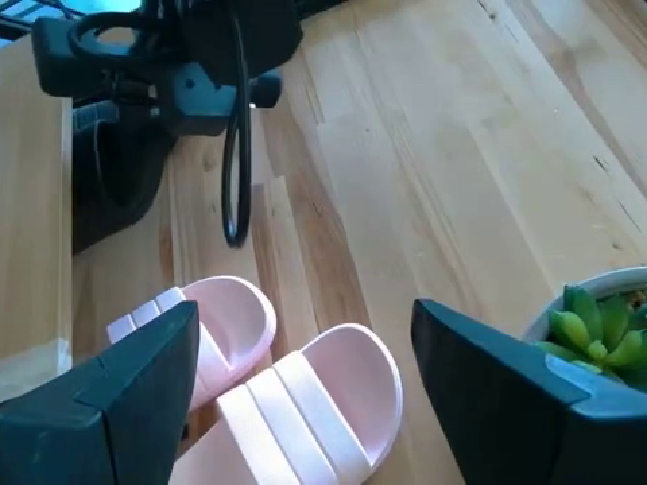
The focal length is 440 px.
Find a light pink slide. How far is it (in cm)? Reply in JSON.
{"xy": [305, 431], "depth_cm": 28.8}
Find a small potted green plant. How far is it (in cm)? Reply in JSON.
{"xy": [616, 324], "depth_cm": 18.8}
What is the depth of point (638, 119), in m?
0.36
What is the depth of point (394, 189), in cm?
40.5
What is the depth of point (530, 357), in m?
0.07
